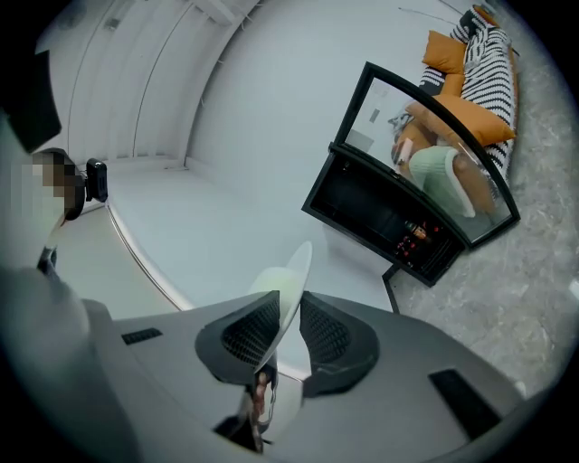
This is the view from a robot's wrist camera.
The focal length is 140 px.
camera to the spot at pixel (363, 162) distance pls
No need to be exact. I'd estimate 50 centimetres.
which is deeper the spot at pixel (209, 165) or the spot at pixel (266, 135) The spot at pixel (209, 165), it's more distant.
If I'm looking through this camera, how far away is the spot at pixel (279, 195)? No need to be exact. 120 centimetres.
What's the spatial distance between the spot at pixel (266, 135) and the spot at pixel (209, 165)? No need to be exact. Close to 76 centimetres.
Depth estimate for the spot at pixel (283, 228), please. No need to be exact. It's roughly 112 centimetres from the lens.
